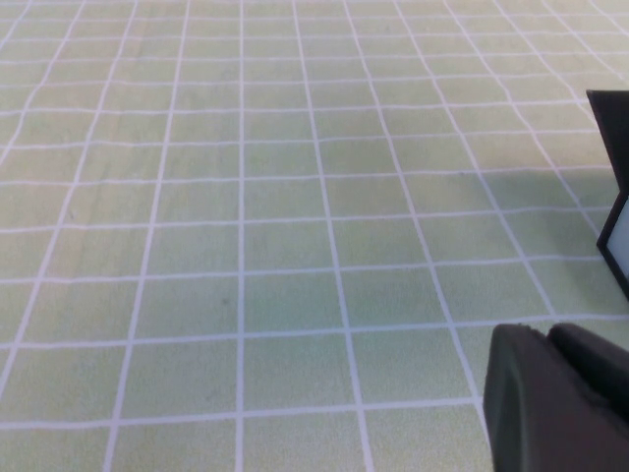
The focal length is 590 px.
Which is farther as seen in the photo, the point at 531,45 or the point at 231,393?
the point at 531,45

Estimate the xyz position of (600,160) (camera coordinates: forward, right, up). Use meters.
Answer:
(0.377, 0.182, 0.052)

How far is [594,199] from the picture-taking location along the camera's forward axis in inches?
13.67

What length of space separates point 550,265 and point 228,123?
0.22 metres

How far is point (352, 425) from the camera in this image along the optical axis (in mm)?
236

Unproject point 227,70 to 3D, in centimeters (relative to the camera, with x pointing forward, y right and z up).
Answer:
(45.4, -6.3, 13.2)

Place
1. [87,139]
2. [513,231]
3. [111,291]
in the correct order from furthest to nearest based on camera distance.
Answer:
[87,139] > [513,231] > [111,291]

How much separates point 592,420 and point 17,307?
0.867 feet

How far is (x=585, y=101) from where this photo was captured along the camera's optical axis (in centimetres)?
43.3

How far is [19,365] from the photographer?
0.25m

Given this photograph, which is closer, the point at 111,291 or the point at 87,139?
the point at 111,291

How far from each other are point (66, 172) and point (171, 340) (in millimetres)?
149

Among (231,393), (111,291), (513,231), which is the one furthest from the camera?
(513,231)

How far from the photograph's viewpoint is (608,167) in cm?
37.1

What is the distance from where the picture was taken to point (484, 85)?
1.470 feet

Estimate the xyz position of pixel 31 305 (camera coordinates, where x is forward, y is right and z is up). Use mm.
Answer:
(279, -130, -29)

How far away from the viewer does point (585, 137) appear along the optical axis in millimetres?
397

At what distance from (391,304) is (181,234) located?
0.387ft

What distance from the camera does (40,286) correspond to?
0.945 feet

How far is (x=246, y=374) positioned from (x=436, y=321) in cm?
9.1

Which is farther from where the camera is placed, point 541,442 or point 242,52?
point 242,52

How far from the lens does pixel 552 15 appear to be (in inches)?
21.75

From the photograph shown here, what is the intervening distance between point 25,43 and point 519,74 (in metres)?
0.39
